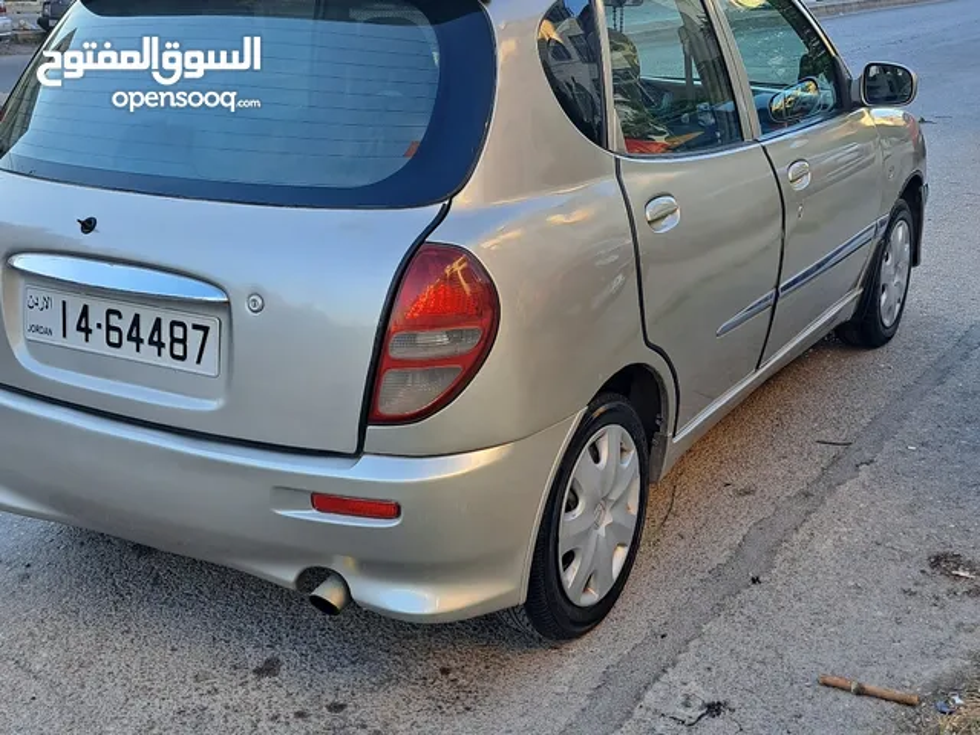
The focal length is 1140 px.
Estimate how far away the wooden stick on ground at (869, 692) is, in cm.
280.1
